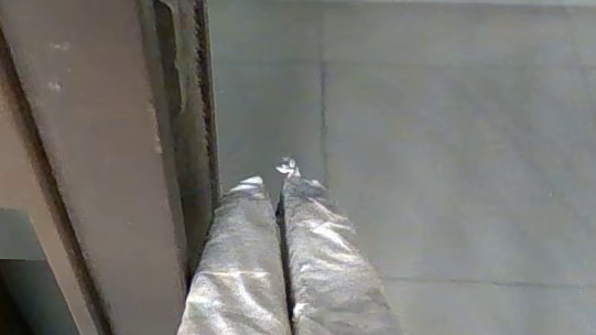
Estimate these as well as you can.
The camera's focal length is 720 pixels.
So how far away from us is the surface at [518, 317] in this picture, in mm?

about 1289 mm

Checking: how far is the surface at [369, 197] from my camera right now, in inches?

about 56.4 in

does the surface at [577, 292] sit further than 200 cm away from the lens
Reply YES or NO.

NO

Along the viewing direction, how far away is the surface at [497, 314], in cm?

about 129.0 cm

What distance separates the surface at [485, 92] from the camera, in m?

about 1.622 m

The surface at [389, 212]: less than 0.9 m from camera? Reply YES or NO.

NO

